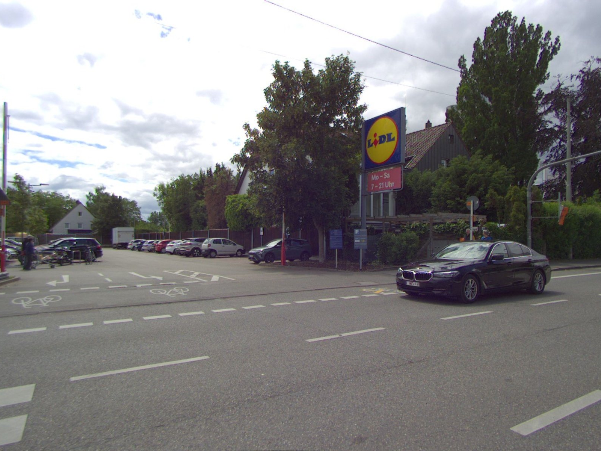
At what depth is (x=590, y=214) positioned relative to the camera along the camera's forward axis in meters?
25.3

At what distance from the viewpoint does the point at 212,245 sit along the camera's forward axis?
1170 inches

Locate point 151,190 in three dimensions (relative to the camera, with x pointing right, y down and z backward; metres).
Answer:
(-21.14, -4.74, -51.46)

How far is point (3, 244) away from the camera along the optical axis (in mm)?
12937

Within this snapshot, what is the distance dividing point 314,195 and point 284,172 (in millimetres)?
1904

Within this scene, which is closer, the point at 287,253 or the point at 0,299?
the point at 0,299

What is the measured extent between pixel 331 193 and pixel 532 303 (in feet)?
37.6

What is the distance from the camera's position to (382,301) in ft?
28.6

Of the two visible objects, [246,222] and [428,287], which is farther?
[246,222]

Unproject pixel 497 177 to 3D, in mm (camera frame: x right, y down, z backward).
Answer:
(12406, -2925, -24051)

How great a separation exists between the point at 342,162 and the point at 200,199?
25.6 meters

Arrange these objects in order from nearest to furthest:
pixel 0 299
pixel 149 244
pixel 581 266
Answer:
pixel 0 299, pixel 581 266, pixel 149 244

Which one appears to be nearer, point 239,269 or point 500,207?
point 239,269

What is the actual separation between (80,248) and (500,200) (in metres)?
28.3

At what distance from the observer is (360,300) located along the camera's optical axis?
8.89 meters

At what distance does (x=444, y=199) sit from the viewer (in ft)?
83.0

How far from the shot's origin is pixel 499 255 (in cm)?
990

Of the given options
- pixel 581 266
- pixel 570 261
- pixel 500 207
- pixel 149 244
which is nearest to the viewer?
pixel 581 266

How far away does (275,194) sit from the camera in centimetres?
1777

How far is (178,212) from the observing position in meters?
45.0

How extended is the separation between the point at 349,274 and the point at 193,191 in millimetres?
35223

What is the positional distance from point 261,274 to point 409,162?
22.4 meters

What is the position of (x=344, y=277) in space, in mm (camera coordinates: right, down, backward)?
(1527, 1775, -13112)
